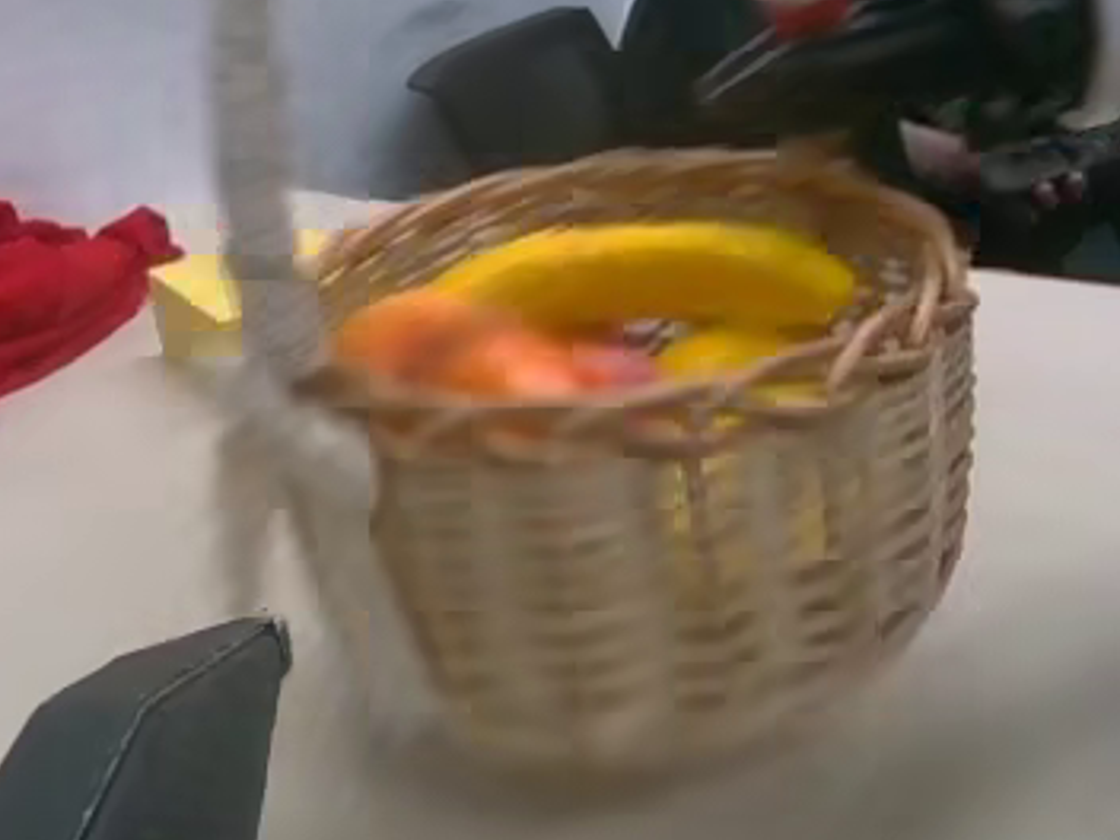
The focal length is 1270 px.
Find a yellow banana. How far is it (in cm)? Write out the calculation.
Pixel: (647, 272)
Edge pixels: (443, 274), (854, 279)
Size in the image = √((854 − 443)² + (279 − 274)²) = 411 px
Real size ≈ 11.4 cm
Depth = focal length × real size / size in the image = 1270 × 11.4 / 411 = 35.2 cm
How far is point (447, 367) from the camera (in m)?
0.278
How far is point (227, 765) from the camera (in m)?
0.087
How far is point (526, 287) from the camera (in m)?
0.354
